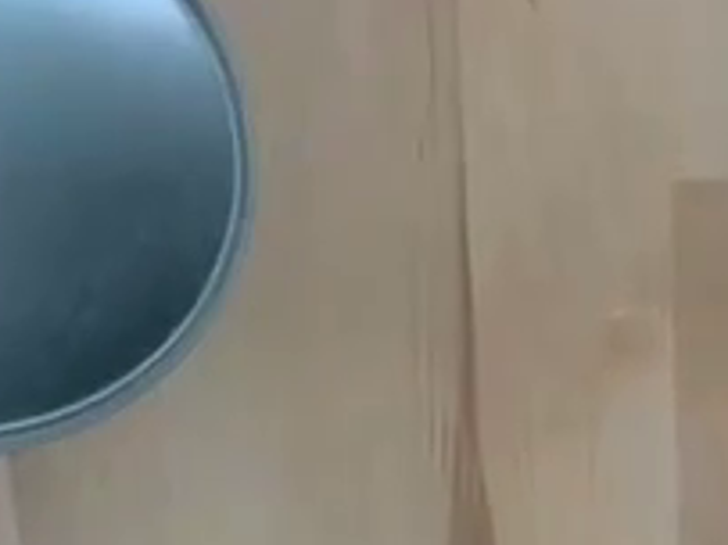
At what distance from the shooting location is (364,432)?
9.79 inches

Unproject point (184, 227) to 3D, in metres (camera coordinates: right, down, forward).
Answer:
(-0.020, -0.005, 0.147)

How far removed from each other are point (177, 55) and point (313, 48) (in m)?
0.099

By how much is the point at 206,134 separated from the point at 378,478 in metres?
0.122

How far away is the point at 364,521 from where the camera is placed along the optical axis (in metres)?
0.250

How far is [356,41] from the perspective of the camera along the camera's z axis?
0.242 m

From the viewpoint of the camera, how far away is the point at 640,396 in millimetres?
256

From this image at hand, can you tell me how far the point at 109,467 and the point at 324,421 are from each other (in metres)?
0.042

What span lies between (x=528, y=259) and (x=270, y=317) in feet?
0.179

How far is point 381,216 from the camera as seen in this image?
0.804ft

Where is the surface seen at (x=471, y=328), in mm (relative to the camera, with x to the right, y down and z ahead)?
(23, 12, 249)

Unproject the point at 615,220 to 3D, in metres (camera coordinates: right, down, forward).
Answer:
(0.055, -0.012, 0.251)

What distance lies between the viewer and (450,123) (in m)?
0.245

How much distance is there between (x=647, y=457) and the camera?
0.257 metres

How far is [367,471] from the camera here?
249mm

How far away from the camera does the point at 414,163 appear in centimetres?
24.5
